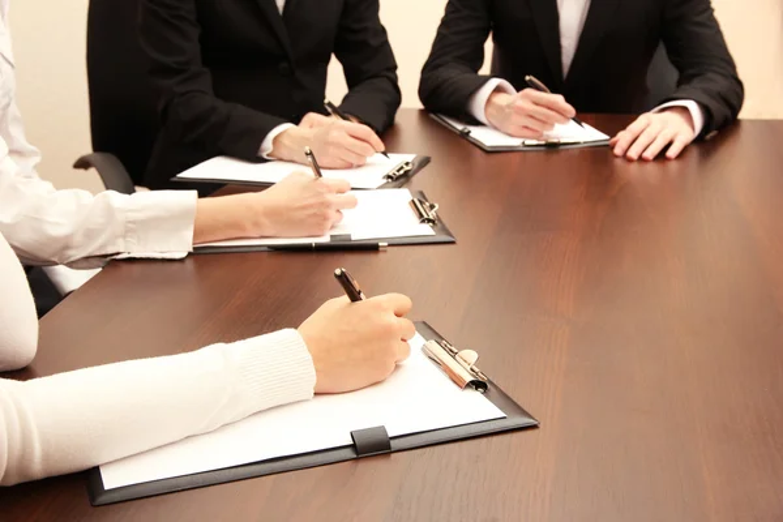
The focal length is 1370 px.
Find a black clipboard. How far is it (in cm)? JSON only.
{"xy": [330, 454], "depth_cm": 98.9}
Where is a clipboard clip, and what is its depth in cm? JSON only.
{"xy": [457, 364], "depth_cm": 108.9}
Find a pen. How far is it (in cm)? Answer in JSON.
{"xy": [329, 247], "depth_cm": 137.2}
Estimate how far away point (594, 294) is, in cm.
124.7
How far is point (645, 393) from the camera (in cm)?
106.0
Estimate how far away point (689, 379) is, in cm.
108.2
